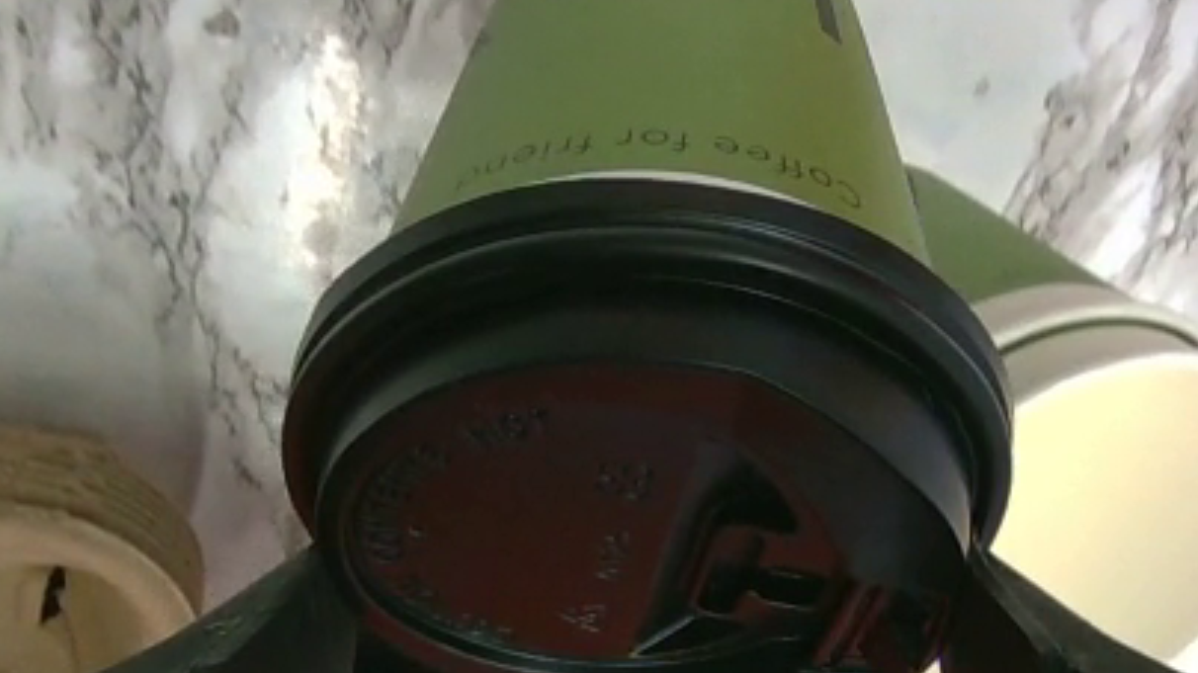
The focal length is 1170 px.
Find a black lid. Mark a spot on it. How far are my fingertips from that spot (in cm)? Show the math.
Where the fingertips would meet: at (648, 566), depth ≈ 14.9 cm
Black lid: at (656, 496), depth ≈ 12.0 cm
Ahead = object depth − fingertip depth = 12.0 − 14.9 = -2.9 cm
Right of the fingertips ≈ 0.2 cm
Down from the fingertips ≈ -1.1 cm
Distance = √(ahead² + right² + down²) = √((-2.9)² + 0.2² + (-1.1)²) = 3.1 cm
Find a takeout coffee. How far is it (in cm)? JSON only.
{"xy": [627, 84], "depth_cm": 13.8}
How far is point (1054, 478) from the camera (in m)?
0.205
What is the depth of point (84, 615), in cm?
26.2
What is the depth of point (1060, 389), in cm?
19.2
